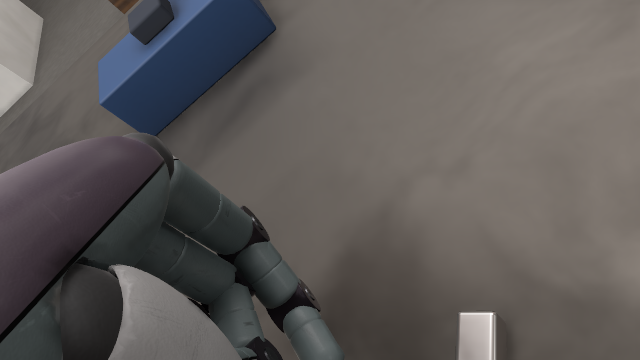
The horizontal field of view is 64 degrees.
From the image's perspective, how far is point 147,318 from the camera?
0.080 meters

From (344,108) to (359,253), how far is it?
85 millimetres

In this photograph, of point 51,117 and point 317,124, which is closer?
point 317,124

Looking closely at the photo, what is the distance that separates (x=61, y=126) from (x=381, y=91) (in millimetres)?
357

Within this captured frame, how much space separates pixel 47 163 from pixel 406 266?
135 mm

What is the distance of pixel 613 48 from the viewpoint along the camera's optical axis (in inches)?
7.56

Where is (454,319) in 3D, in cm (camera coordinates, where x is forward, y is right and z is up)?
(17.5, 4.6, -4.8)

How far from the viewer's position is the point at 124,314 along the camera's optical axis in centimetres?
7.9

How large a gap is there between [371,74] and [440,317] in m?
0.135

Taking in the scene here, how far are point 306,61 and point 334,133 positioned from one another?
0.068 metres

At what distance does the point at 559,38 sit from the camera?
0.208 m

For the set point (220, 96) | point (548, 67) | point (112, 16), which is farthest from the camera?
point (112, 16)

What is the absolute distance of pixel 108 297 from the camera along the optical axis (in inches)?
3.12

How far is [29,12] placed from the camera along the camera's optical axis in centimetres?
439.6

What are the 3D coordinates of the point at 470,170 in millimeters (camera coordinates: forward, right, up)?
(201, 59, 4)

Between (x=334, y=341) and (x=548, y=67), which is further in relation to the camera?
(x=548, y=67)

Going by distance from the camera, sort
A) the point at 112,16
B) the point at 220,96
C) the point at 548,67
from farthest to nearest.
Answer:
the point at 112,16 → the point at 220,96 → the point at 548,67

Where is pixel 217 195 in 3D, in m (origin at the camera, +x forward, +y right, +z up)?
(0.152, -0.030, -0.005)

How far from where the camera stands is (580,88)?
0.628 feet

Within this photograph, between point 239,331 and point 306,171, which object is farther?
point 306,171

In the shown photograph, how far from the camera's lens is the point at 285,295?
6.81 inches

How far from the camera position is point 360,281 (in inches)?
8.03
